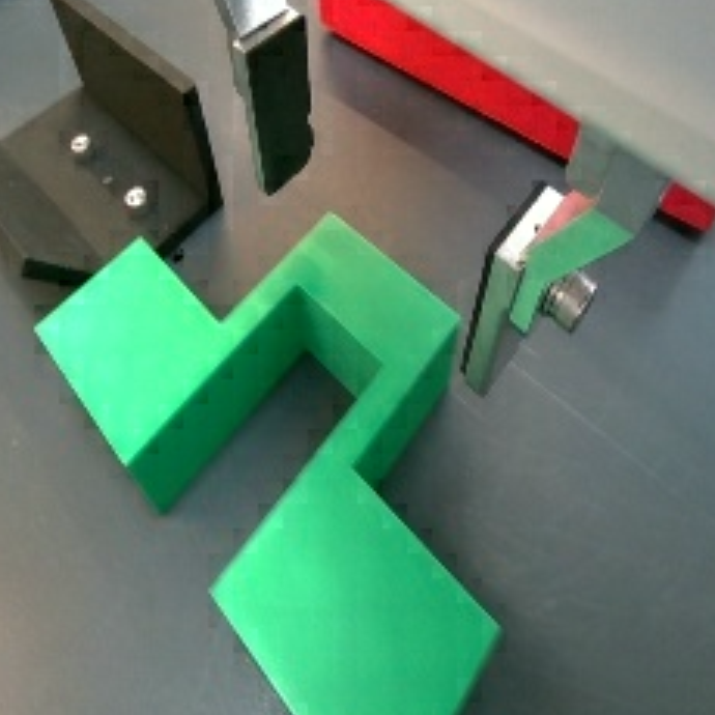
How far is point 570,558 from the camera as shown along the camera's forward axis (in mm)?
157

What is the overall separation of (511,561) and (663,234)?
0.460 ft

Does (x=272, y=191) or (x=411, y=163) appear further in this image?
(x=411, y=163)

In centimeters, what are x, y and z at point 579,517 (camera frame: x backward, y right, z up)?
(-16.3, 7.4, -4.0)

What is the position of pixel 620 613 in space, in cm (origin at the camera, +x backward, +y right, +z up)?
(-14.9, 8.0, -5.9)

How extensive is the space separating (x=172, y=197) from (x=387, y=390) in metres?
0.142

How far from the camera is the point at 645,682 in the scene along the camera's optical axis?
0.461 ft

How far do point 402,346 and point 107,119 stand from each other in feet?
0.673

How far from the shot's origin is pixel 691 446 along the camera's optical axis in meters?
0.172

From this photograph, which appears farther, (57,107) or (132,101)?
(57,107)

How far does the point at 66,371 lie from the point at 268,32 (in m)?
0.105

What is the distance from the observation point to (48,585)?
15.7cm

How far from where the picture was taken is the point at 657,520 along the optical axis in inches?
6.35

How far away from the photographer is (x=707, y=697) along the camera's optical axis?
138 millimetres

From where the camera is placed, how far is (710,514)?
162 mm

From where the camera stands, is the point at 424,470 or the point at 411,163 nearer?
the point at 424,470

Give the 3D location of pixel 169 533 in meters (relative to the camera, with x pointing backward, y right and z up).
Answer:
(-0.164, -0.064, -0.045)

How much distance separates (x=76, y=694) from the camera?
143mm

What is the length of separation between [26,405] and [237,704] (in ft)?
0.406

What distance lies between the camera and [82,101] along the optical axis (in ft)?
0.878

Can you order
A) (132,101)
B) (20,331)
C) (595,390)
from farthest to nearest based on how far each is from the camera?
(132,101)
(20,331)
(595,390)

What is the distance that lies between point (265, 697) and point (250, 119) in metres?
0.134

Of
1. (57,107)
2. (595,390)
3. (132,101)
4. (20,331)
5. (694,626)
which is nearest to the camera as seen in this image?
(694,626)
